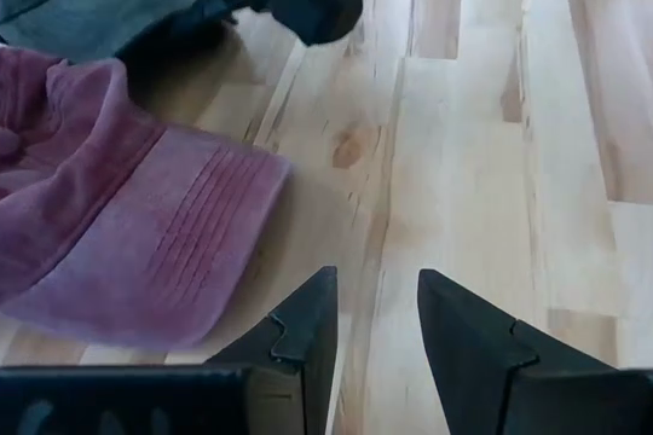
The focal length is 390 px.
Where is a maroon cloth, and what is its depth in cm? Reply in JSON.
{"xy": [117, 201], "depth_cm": 18.6}
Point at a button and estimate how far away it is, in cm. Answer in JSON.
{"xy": [1, 140], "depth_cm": 23.0}
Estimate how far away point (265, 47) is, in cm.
32.0
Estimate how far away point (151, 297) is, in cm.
17.5
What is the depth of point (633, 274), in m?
0.196
